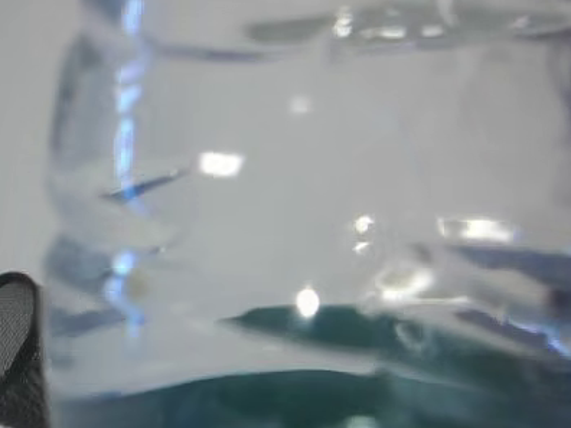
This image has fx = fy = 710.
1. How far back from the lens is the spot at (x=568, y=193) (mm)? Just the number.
353
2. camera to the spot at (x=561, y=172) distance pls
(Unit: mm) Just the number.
360
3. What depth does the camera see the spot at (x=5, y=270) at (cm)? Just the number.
62.0
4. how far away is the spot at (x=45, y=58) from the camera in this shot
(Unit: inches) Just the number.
31.4
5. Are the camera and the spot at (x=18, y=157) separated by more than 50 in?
No.
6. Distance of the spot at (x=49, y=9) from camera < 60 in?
Yes.
